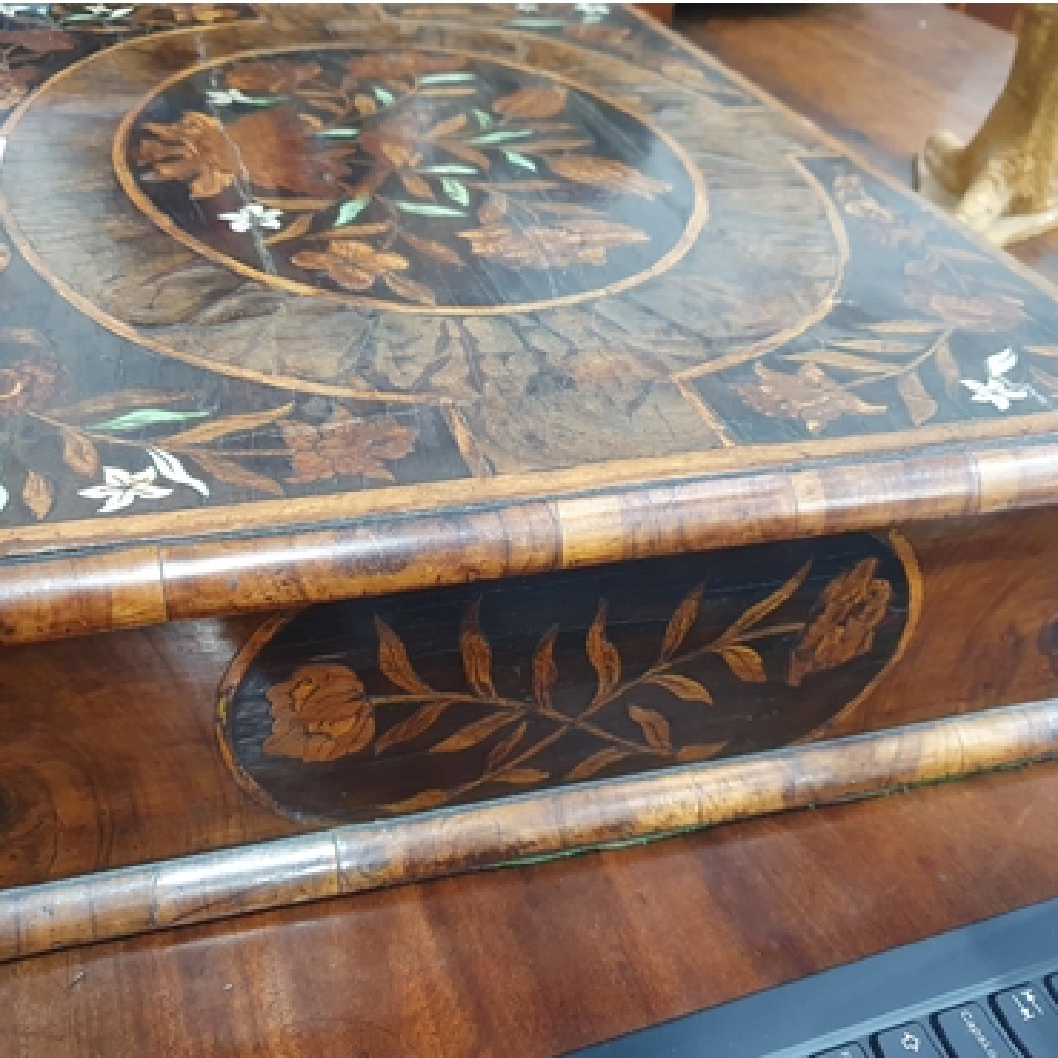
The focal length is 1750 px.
- camera depth of the keyboard key near (1042,1030): 441 millimetres
- closer to viewer the floral marquetry inlay near (559,679) vs the gilt carved object near (1027,138): the floral marquetry inlay
- Euclidean distance the spot at pixel (793,501) to the floral marquetry inlay near (559,679): 87 millimetres
- lens-to-spot at pixel (739,676) distance: 541 millimetres
- the spot at pixel (862,401) observed depth: 542 millimetres
- the spot at pixel (793,501) camera range: 497 millimetres
